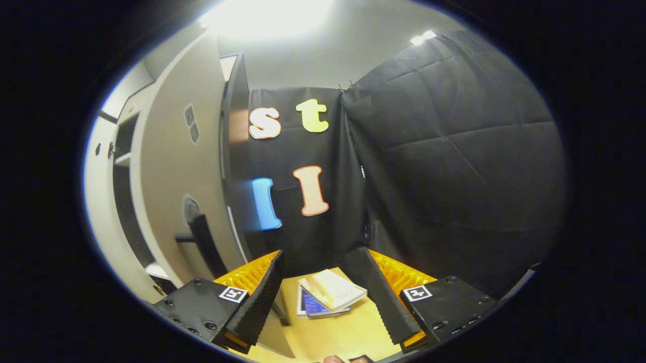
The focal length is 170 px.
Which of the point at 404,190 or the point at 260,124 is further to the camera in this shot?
the point at 260,124

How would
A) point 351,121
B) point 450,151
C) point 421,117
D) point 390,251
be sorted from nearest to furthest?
1. point 450,151
2. point 421,117
3. point 390,251
4. point 351,121

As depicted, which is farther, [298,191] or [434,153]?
[298,191]

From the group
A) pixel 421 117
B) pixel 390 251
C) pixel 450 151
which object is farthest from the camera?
pixel 390 251

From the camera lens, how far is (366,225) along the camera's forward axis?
0.909 metres

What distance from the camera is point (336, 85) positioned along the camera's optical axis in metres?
1.020

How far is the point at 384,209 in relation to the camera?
0.800m

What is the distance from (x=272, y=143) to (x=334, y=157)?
1.237 ft

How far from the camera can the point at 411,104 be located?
1.704 feet

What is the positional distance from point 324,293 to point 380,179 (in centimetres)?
65.4

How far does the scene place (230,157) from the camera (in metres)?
0.285

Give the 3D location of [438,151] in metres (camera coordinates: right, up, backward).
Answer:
(0.419, 0.139, -0.461)

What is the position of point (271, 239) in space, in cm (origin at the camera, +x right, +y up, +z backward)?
(-25.7, -30.9, -73.1)

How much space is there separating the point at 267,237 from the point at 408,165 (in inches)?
29.64

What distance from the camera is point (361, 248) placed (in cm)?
88.0

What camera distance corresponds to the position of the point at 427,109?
45.7 cm

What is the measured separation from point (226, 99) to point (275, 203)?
23.60 inches

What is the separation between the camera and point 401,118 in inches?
23.05

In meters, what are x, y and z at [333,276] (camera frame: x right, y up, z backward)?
(0.045, -0.438, -0.580)

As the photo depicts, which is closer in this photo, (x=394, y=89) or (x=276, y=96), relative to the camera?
(x=394, y=89)

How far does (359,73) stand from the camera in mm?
1020

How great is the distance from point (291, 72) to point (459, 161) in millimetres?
1266

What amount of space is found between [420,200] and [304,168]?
0.599m
